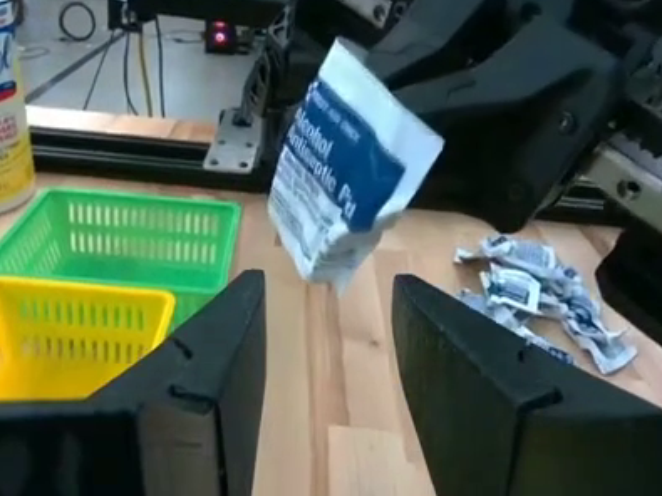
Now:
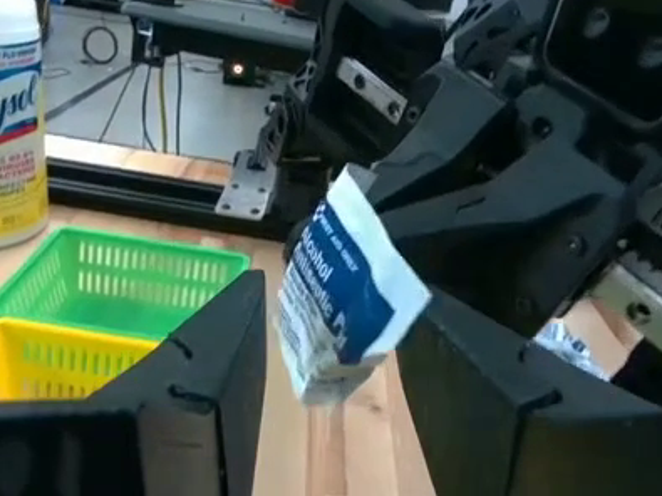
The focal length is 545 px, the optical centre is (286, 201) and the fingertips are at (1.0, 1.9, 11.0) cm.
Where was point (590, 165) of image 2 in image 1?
[581, 40]
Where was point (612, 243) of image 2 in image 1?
[602, 122]
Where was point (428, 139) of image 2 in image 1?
[416, 30]
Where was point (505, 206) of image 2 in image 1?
[496, 87]
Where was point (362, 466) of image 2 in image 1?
[363, 394]
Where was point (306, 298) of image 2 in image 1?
[305, 180]
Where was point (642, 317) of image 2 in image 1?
[632, 194]
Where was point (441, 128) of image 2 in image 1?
[429, 18]
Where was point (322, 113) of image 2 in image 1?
[306, 25]
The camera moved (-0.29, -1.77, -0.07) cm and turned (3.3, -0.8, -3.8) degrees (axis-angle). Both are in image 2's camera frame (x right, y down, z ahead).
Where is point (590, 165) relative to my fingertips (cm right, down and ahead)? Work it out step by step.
Match in image 1: (581, 40)
Lens distortion: small
With the camera's turn undone = (581, 40) rotated by (-3.3, 0.8, 3.8) degrees = (596, 92)
Parallax in y = 92 - 165 = -73 px
Pixels from centre = 92 - 201 = -109 px
Depth = (focal length * move down - pixels from centre * move ahead) / parallax = (545 * (-1.77) - (-109) * (-0.07)) / (-73) = (-964.65 - 7.63) / (-73) = -972.28 / (-73) = 13.3 cm
Right of the camera = (x - centre x) * depth / focal length = (590 - 286) * 13.3 / 545 = 7.4 cm
Down from the camera = (y - centre y) * depth / focal length = (165 - 201) * 13.3 / 545 = -0.9 cm
From the fingertips = (right, down, depth) - fingertips = (7.4, -0.9, 13.3) - (1.0, 1.9, 11.0) = (6.4, -2.8, 2.3) cm
Between the fingers? no
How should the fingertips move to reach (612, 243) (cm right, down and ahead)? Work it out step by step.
Match in image 1: (602, 122)
Lens distortion: small
With the camera's turn undone = (602, 122) rotated by (-3.3, 0.8, 3.8) degrees = (614, 175)
Parallax in y = 175 - 243 = -68 px
Pixels from centre = 175 - 201 = -26 px
Depth = (focal length * move down - pixels from centre * move ahead) / parallax = (545 * (-1.77) - (-26) * (-0.07)) / (-68) = (-964.65 - 1.82) / (-68) = -966.47 / (-68) = 14.2 cm
Right of the camera = (x - centre x) * depth / focal length = (612 - 286) * 14.2 / 545 = 8.5 cm
Down from the camera = (y - centre y) * depth / focal length = (243 - 201) * 14.2 / 545 = 1.1 cm
From the fingertips = (right, down, depth) - fingertips = (8.5, 1.1, 14.2) - (1.0, 1.9, 11.0) = (7.5, -0.8, 3.2) cm
Between the fingers? no
